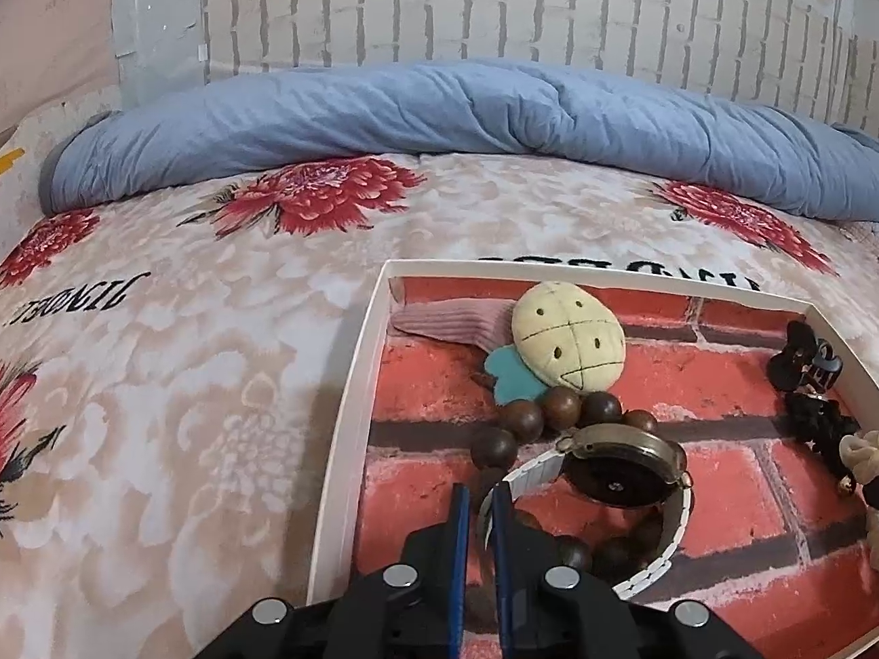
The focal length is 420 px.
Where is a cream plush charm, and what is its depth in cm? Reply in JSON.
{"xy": [572, 342], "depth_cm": 18.6}
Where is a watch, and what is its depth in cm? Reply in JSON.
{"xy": [616, 464], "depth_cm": 13.3}
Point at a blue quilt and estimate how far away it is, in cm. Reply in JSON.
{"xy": [786, 161], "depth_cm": 51.4}
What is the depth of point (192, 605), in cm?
11.7
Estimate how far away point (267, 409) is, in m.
0.18
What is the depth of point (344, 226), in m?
0.35
